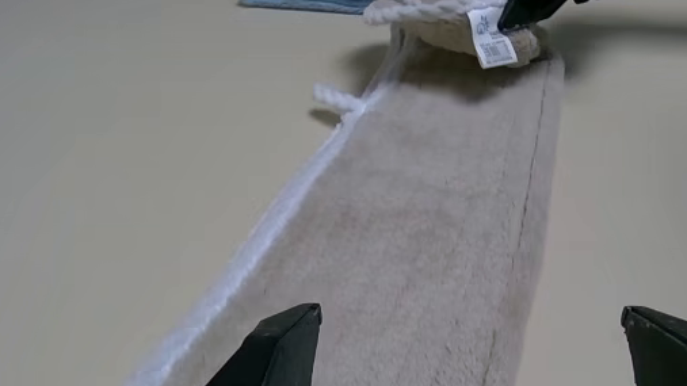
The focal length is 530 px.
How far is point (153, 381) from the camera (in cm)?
19.0
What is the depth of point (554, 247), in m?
0.237
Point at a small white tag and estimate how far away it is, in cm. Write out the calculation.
Position in the image: (495, 52)
Edge pixels: (482, 10), (499, 65)
Size in the image = sqrt((499 - 482)**2 + (65 - 10)**2) = 58 px
Actual size ~ 3.3 cm
Distance = focal length * actual size / size in the image = 530 * 3.3 / 58 = 30.2 cm
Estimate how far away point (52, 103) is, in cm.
36.0
